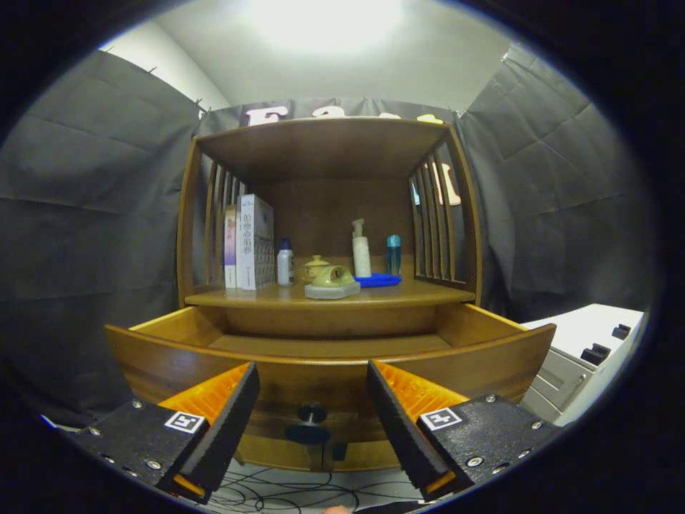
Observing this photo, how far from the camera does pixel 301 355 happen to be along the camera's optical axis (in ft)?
1.191

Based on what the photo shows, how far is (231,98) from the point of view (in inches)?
70.83

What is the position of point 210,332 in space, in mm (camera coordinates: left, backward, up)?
(260, -390, -173)

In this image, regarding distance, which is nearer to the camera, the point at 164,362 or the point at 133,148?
the point at 164,362

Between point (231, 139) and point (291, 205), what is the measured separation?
1.113ft

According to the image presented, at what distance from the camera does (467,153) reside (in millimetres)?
1227

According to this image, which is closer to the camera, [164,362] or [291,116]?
[164,362]

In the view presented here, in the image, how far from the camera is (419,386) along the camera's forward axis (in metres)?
0.104

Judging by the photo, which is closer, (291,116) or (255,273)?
(255,273)

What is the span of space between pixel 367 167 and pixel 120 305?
102.4 cm

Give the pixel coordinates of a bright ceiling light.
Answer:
(325,21)

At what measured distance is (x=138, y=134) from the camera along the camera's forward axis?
0.618 metres

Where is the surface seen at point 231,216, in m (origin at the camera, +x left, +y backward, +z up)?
(0.273, -0.529, 0.119)

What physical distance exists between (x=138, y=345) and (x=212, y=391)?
153 millimetres

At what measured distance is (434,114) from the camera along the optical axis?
51.41 inches

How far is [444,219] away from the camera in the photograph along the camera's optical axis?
471 millimetres

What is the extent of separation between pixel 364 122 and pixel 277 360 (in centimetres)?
47.0

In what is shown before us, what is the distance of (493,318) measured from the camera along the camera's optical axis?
0.281m
